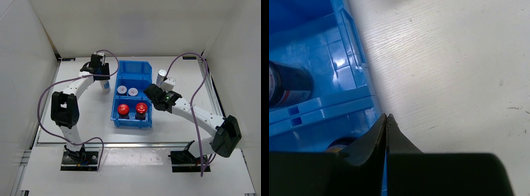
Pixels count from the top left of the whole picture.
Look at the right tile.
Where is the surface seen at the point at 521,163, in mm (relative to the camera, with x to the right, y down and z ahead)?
(170, 92, 282)

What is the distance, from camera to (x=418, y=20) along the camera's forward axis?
0.290 m

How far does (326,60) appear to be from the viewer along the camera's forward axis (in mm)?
300

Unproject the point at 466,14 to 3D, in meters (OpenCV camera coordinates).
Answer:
(0.094, -0.119, 0.284)

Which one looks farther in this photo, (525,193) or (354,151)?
(525,193)

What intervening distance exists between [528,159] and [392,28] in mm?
267

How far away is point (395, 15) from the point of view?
292 mm

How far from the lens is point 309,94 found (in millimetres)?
300

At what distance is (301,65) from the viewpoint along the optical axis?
0.998 feet

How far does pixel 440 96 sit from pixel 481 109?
0.061 m

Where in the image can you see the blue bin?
[341,62]

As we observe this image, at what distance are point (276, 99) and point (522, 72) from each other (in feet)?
1.053

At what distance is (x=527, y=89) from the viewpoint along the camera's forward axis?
279 millimetres

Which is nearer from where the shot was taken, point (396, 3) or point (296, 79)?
point (296, 79)

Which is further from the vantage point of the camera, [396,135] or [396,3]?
[396,3]

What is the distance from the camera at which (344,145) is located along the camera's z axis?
262 mm

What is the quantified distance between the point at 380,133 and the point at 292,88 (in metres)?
0.197

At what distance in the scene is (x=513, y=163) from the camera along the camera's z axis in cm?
28.2
